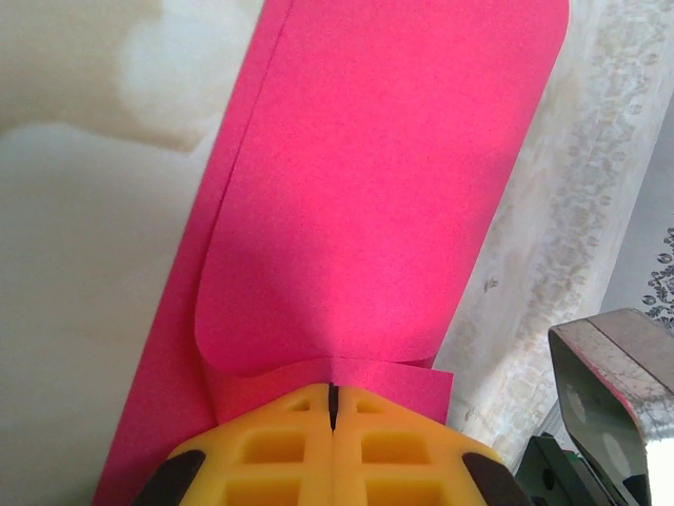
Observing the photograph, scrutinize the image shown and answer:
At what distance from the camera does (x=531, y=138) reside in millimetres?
149

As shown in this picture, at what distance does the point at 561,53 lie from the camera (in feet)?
0.485

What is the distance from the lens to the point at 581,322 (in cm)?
11.1

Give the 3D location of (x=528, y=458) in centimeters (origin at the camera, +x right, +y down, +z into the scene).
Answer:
(7.3, 7.4, 15.2)

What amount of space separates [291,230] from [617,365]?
8.2 cm

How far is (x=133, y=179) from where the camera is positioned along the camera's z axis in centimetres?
5.0

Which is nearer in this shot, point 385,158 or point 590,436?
point 385,158

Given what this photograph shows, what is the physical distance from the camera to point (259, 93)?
0.196 ft

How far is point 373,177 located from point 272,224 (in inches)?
1.04

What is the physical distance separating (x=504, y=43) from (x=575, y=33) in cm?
7.0

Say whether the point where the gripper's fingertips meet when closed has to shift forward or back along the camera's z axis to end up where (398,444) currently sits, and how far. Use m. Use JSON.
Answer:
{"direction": "back", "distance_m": 0.022}

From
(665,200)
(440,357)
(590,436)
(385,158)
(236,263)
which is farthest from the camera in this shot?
(665,200)

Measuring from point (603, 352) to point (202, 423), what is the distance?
0.092 m

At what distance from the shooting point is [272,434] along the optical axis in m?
0.071

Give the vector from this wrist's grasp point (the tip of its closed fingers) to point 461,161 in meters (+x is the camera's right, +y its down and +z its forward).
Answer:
(0.034, -0.059, 0.016)

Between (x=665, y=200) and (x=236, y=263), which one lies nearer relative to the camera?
(x=236, y=263)

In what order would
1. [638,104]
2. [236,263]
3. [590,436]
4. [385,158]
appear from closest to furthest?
[236,263], [385,158], [590,436], [638,104]

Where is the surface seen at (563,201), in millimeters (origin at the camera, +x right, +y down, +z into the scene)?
(121, -28, 214)

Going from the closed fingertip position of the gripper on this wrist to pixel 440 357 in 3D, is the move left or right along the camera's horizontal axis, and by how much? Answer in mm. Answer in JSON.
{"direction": "right", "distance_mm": 38}

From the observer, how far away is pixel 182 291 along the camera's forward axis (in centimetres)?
5.9

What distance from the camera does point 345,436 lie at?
0.223ft

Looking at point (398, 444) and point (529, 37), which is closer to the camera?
point (398, 444)

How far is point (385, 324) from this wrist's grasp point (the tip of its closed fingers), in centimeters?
2.4

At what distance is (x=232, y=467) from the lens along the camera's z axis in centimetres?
6.0

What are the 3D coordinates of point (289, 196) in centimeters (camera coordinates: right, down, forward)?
(-0.7, -1.0, 6.9)

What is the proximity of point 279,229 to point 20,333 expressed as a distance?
0.124ft

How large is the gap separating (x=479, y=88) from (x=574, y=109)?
0.106 meters
